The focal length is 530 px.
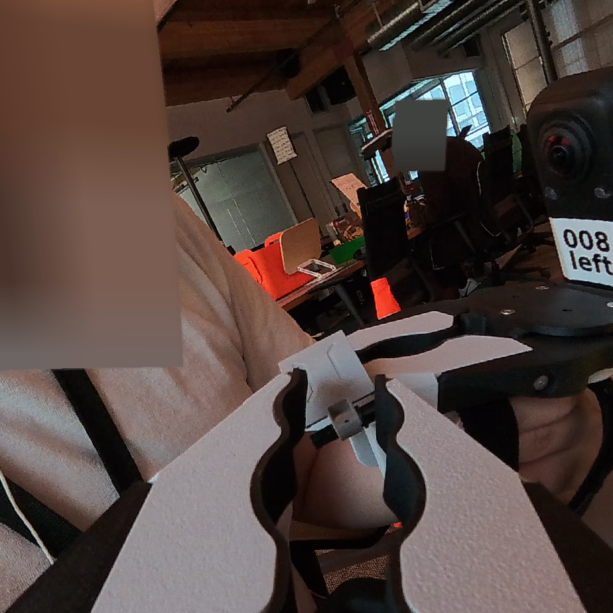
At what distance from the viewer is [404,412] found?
110 mm

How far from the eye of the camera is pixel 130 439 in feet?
0.900

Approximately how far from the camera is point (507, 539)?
0.074 m

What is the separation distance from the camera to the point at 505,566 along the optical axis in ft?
0.227

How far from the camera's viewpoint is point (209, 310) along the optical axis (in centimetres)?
35.6

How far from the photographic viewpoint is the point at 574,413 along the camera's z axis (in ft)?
0.674
